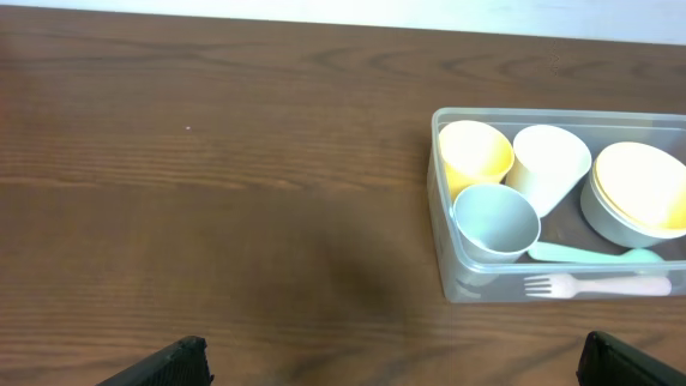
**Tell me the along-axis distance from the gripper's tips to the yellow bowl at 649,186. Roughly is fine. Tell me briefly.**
34 centimetres forward.

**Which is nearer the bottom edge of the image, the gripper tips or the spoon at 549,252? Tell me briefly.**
The gripper tips are nearer the bottom of the image than the spoon at 549,252.

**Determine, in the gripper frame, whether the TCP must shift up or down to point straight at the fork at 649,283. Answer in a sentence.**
In gripper coordinates, the vertical direction toward the fork at 649,283 is down.

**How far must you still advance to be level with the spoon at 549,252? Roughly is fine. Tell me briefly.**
About 30 centimetres.

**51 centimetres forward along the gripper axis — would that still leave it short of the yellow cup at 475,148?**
No

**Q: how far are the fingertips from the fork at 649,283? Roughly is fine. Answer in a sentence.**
The fingertips are 38 centimetres from the fork at 649,283.

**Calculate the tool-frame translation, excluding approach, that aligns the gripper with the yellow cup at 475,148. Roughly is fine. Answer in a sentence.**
The alignment correction needed for the yellow cup at 475,148 in the end effector's frame is 9 centimetres right and 4 centimetres down.

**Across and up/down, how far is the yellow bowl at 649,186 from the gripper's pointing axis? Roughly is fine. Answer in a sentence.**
To center the yellow bowl at 649,186 on the tool axis, the gripper moves 29 centimetres right and 8 centimetres down.

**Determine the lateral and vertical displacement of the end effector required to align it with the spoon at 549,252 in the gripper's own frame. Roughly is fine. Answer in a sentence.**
To center the spoon at 549,252 on the tool axis, the gripper moves 17 centimetres right and 14 centimetres down.

